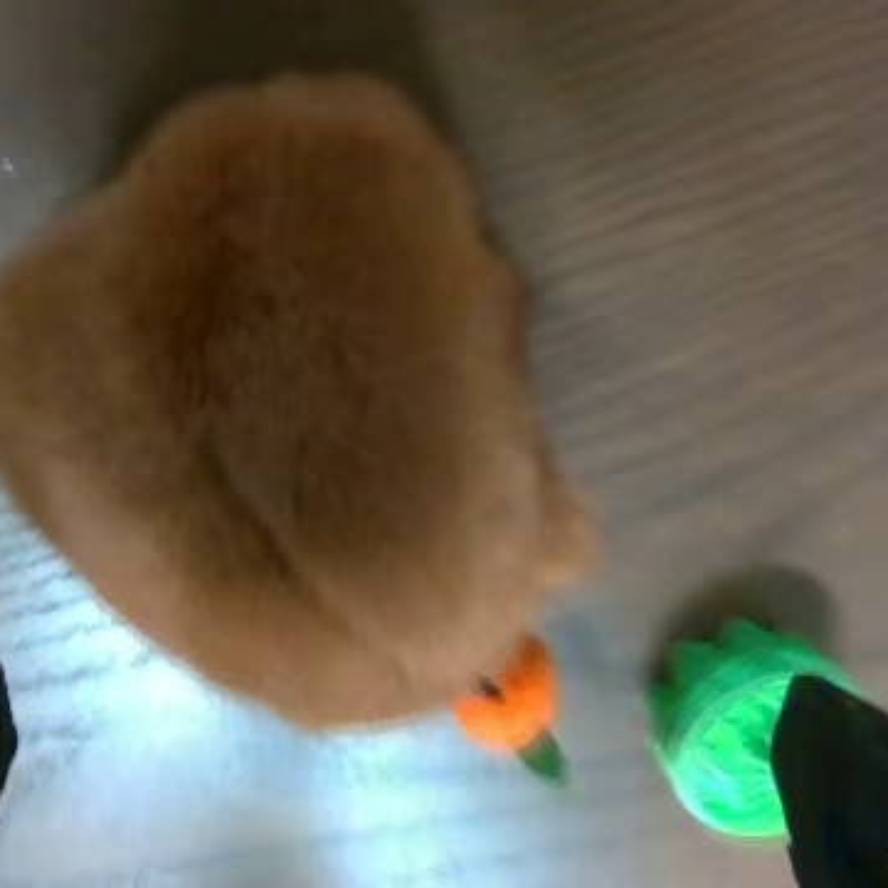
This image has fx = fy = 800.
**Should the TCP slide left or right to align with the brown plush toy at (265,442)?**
It's left for the brown plush toy at (265,442).

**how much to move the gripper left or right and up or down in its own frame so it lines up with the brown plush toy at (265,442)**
Go 1.5 centimeters left and 2.8 centimeters up.

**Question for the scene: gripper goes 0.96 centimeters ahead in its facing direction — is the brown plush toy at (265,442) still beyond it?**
yes

